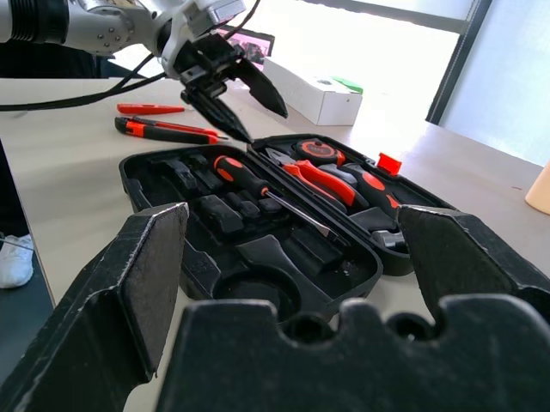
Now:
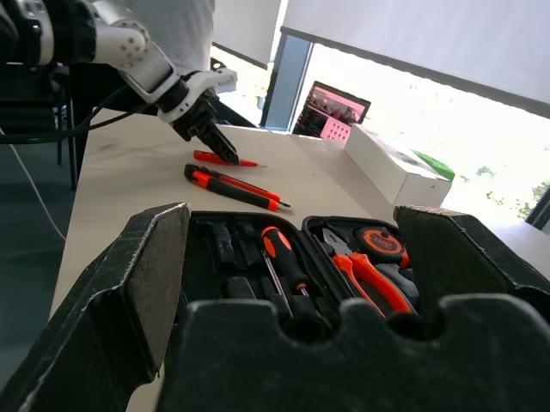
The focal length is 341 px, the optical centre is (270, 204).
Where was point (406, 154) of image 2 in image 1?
[320, 77]
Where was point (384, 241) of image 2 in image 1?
[319, 148]
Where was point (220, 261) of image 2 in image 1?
[186, 188]
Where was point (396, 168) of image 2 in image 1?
[313, 89]
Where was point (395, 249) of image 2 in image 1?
[330, 152]
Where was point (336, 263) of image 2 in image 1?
[286, 170]
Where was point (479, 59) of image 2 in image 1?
out of view
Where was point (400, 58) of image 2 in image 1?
out of view
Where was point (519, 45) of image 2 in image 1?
out of view
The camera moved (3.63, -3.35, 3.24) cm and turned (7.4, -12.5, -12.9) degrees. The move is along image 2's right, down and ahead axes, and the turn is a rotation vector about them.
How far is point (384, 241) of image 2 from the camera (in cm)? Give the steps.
In image 1: (319, 148)
Lens distortion: small
Without the rotation = (319, 148) rotated by (-7.4, 12.5, 12.9) degrees = (404, 212)
Parallax in y = 212 − 241 = -29 px
Pixels from centre = 212 − 204 = 8 px
Depth = (focal length × move down − pixels from centre × move ahead) / parallax = (341 × (-3.35) − 8 × 3.24) / (-29) = (-1142.35 − 25.92) / (-29) = -1168.27 / (-29) = 40.3 cm
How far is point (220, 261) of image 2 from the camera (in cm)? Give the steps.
In image 1: (186, 188)
Lens distortion: small
Without the rotation = (186, 188) rotated by (-7.4, 12.5, 12.9) degrees = (262, 222)
Parallax in x = 262 − 220 = 42 px
Pixels from centre = 262 − 270 = -8 px
Depth = (focal length × move right − pixels from centre × move ahead) / parallax = (341 × 3.63 − (-8) × 3.24) / 42 = (1237.83 − (-25.92)) / 42 = 1263.75 / 42 = 30.1 cm
